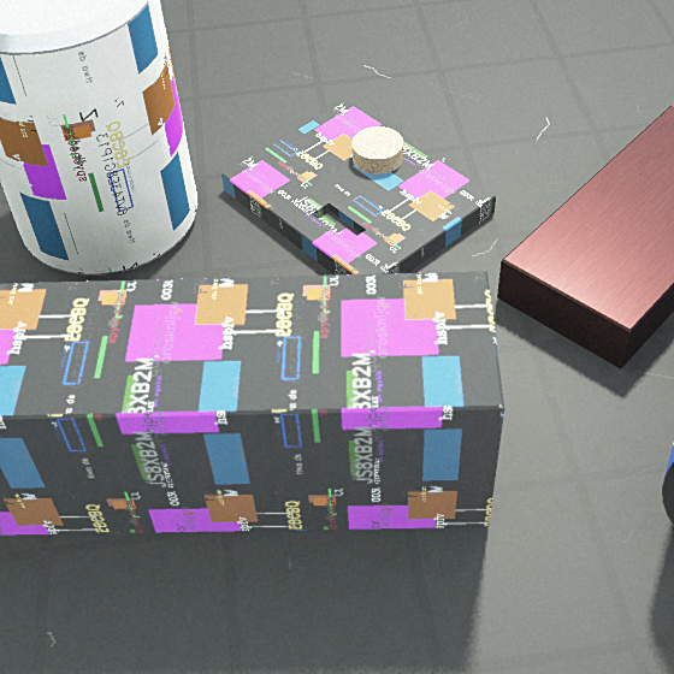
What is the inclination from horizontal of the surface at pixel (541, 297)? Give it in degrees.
about 90°
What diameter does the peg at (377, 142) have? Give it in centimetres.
about 2 cm
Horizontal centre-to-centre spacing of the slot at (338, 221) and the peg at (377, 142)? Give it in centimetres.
about 4 cm
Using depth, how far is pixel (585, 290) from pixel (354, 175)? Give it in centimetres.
about 12 cm
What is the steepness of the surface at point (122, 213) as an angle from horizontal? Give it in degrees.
about 90°
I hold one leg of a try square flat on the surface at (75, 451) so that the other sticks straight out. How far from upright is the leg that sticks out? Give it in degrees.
about 90°
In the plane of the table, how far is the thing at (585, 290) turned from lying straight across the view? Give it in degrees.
about 48°
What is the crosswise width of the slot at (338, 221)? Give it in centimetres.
about 1 cm
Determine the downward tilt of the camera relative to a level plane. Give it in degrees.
about 49°
